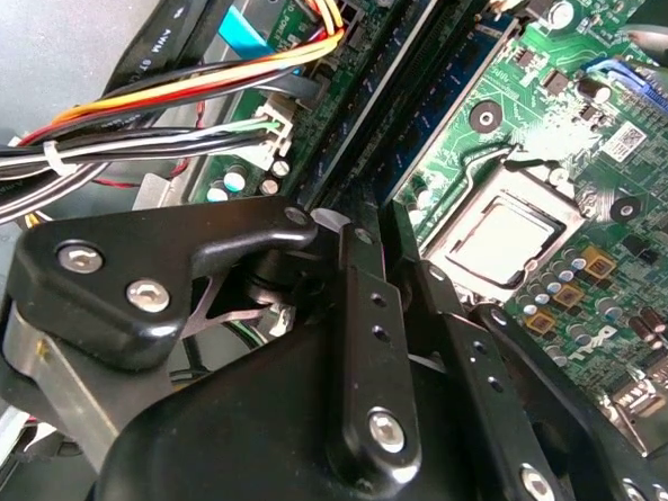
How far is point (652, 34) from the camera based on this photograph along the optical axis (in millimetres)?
111

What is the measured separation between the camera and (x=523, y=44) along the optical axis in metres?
0.147

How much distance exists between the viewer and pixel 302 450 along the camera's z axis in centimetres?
6.7

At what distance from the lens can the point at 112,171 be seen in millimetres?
187

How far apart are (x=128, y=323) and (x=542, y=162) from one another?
0.156m

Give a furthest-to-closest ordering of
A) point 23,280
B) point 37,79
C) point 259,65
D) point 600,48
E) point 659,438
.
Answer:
point 659,438 > point 37,79 > point 600,48 > point 259,65 > point 23,280

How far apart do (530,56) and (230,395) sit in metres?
0.144

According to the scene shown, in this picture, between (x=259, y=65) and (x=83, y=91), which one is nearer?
(x=259, y=65)

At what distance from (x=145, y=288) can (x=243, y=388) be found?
2.3 centimetres

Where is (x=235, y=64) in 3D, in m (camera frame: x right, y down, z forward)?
(-0.024, -0.045, 0.108)

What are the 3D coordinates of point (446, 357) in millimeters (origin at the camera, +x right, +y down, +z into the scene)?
(25, 23, 98)

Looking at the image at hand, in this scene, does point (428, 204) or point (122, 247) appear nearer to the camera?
point (122, 247)

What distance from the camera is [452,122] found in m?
0.161

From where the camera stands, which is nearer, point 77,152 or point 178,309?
point 178,309

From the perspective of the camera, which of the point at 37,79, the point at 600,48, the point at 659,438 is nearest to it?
the point at 600,48

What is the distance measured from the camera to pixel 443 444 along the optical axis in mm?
78

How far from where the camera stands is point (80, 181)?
124 millimetres

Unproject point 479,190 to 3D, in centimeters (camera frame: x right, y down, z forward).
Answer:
(5.7, -2.3, 17.2)

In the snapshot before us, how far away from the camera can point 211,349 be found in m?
0.237

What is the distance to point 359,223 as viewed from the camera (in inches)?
5.12

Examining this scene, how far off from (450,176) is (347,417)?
0.126m

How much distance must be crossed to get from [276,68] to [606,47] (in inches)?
4.51

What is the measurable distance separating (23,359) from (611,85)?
18.5cm
